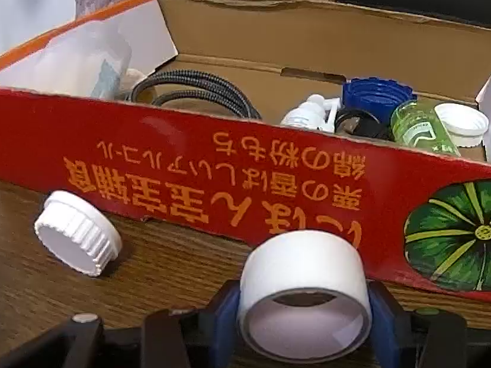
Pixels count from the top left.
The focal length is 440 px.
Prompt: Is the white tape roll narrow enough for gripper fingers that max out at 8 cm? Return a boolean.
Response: true

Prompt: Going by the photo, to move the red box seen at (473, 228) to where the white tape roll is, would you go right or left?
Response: left

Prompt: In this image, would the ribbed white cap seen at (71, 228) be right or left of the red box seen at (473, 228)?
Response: left

